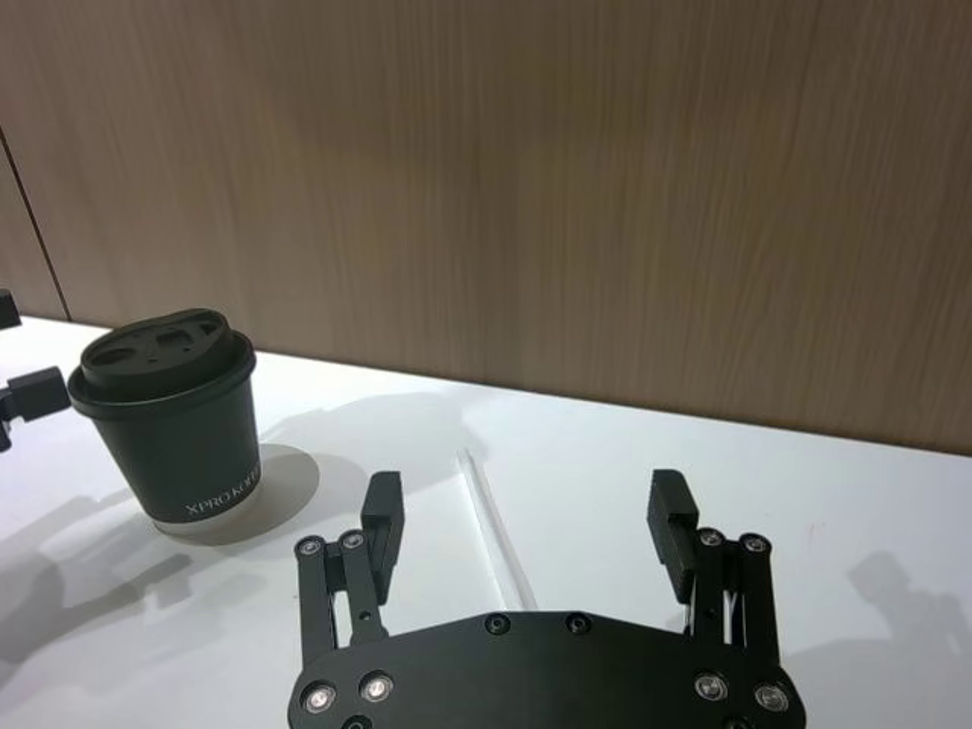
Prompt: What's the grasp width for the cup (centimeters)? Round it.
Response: 8 centimetres

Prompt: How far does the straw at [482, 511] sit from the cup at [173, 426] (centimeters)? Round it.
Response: 17 centimetres

